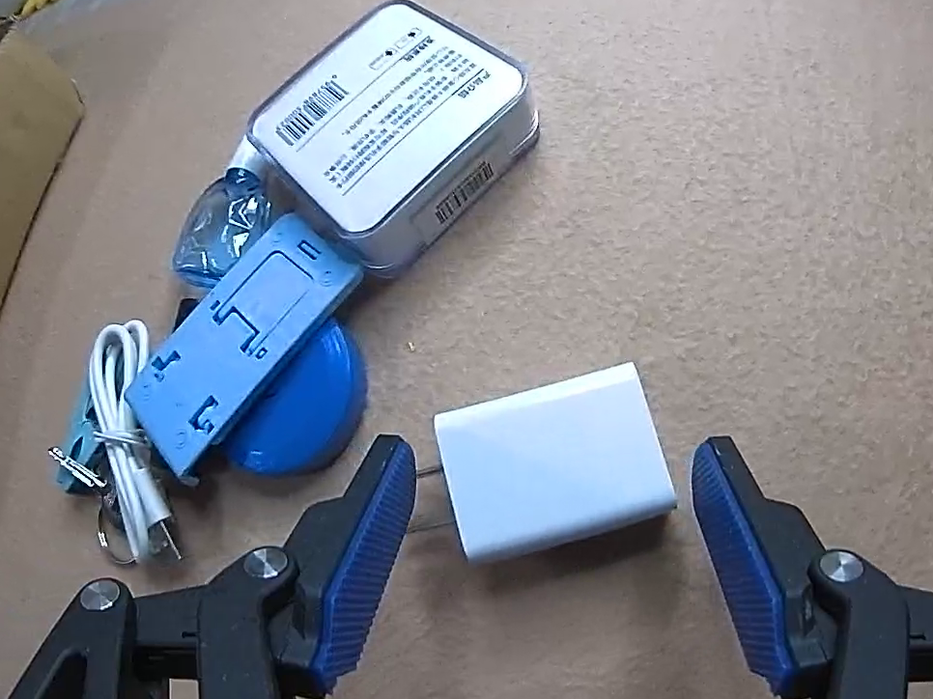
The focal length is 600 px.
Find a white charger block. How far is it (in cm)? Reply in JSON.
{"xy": [553, 474], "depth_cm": 12.1}
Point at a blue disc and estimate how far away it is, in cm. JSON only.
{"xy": [322, 410], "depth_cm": 14.2}
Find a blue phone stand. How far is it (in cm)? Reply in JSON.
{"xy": [240, 340], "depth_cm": 14.3}
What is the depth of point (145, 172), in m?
0.20
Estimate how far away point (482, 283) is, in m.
0.16
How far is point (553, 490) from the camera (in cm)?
12.0
